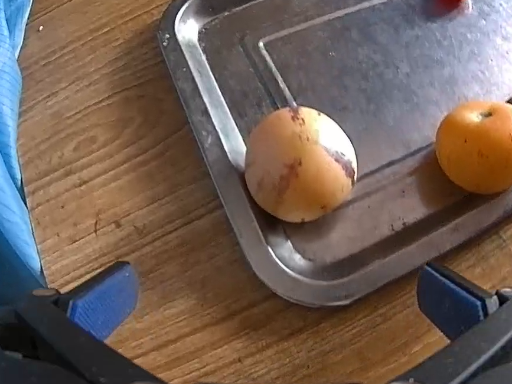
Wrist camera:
Which object is smaller, the pale round fruit at [301, 167] or the metal tray at [347, 28], in terms of real physical size?
The pale round fruit
The metal tray at [347, 28] remains still. In the picture, must the pale round fruit at [301, 167] travel down or up to get to it?
Up
If we moved the metal tray at [347, 28] instead of the camera, which way sideways would it need to go to be horizontally centred in the photo?
Left
